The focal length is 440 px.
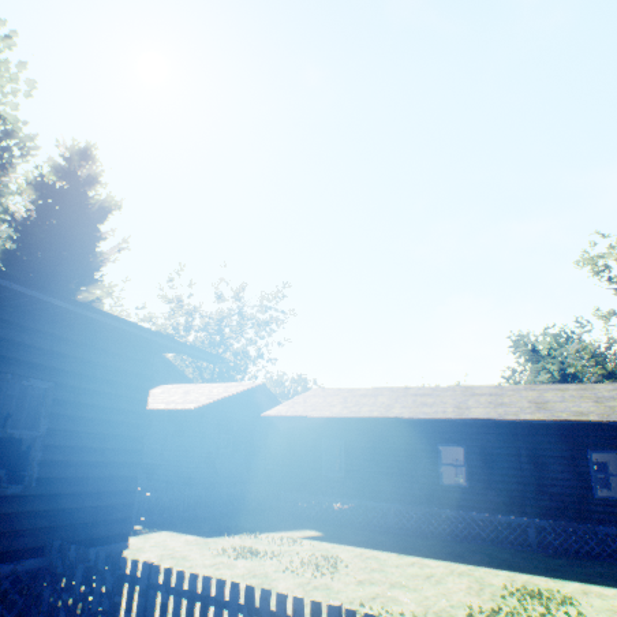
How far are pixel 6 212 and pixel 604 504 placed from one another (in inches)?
954

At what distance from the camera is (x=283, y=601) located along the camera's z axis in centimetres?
453

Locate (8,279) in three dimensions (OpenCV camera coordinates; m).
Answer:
(-3.46, -0.33, 4.70)

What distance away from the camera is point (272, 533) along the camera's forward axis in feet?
51.3

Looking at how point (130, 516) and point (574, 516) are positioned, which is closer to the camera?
point (130, 516)

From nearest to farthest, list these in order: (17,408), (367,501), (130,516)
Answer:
(130,516)
(17,408)
(367,501)

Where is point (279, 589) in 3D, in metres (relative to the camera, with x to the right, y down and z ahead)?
(-0.67, 5.96, 9.07)

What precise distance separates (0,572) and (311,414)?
15.1m

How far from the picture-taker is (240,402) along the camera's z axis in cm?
2400

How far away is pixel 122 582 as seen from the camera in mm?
5321

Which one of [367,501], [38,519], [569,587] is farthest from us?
[367,501]

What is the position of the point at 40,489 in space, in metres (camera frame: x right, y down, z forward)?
(-3.97, 2.68, 5.99)

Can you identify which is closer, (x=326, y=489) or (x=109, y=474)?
(x=109, y=474)

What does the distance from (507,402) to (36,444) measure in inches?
712

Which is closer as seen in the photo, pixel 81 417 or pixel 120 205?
pixel 81 417

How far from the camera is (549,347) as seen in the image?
83.0m

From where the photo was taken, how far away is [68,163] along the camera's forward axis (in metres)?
18.6

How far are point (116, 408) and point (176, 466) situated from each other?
14068 mm

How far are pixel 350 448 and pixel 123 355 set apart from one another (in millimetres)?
14115

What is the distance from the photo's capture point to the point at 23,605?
5.68 meters

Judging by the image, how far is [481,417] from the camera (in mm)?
17066

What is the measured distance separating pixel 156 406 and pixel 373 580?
13.5 m

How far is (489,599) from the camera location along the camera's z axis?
383 inches
